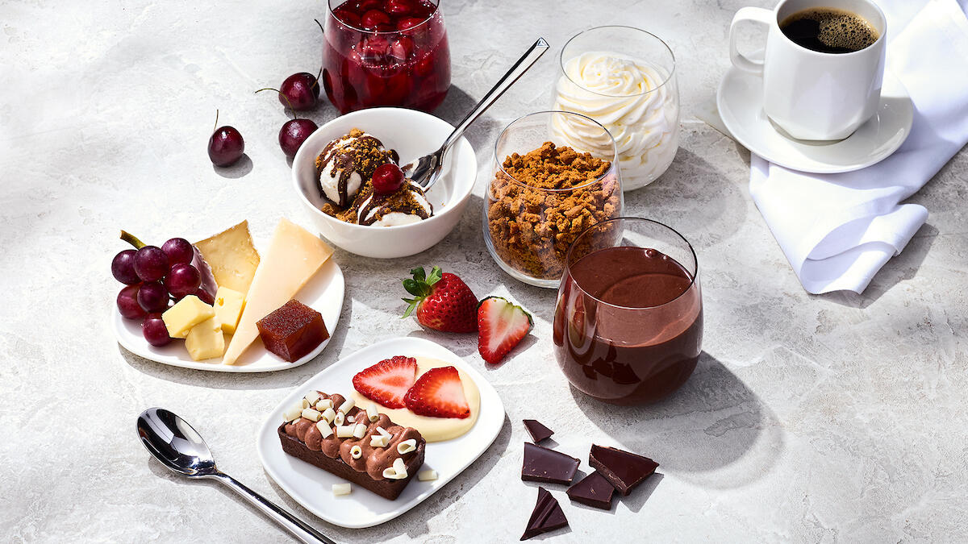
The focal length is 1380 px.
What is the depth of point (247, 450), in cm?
80.6
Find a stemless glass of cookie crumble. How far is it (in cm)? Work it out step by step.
Position in the image: (547, 193)
Edges: (514, 276), (580, 115)
Size in the image = √((580 − 514)² + (276 − 115)²) = 174 px
True size ≈ 10.9 cm
Depth = focal length × true size / size in the image = 1380 × 10.9 / 174 = 86.4 cm
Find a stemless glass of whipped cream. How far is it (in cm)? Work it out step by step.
Position in the image: (621, 97)
Edges: (592, 28), (654, 179)
Size in the image = √((654 − 592)² + (179 − 28)²) = 163 px
True size ≈ 10.9 cm
Depth = focal length × true size / size in the image = 1380 × 10.9 / 163 = 92.3 cm
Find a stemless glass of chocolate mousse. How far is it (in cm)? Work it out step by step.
Position in the image: (628, 313)
Edges: (623, 404), (636, 218)
Size in the image = √((636 − 623)² + (404 − 218)²) = 186 px
True size ≈ 10.6 cm
Depth = focal length × true size / size in the image = 1380 × 10.6 / 186 = 78.6 cm
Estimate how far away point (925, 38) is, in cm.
98.0
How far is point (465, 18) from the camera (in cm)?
110.8
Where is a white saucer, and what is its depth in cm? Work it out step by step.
Position in the image: (360, 497)
Edges: (273, 478), (499, 399)
Size in the image = √((499 − 273)² + (478 − 399)²) = 239 px
True size ≈ 13.7 cm
Depth = focal length × true size / size in the image = 1380 × 13.7 / 239 = 79.1 cm
